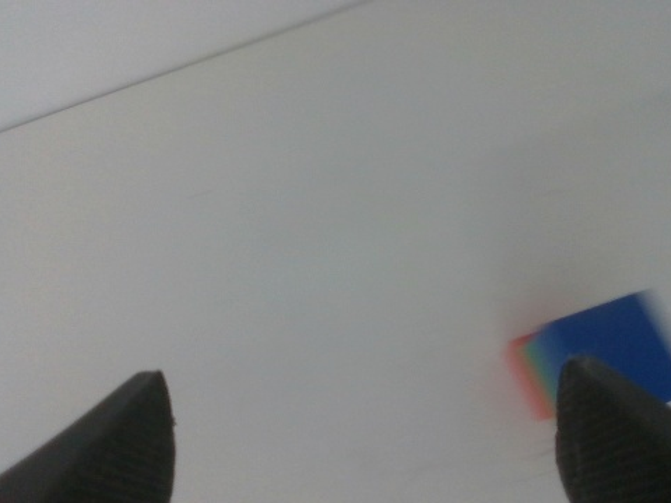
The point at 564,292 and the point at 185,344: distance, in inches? Just about 11.0 in.
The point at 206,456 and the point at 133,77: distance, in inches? Just about 11.8 in.
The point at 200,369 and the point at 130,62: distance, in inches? Just about 9.5 in.
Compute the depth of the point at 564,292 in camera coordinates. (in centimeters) Approximately 44.9 cm.
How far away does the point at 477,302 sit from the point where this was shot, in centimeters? 45.4 cm from the camera.
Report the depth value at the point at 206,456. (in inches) 17.6 in from the camera.
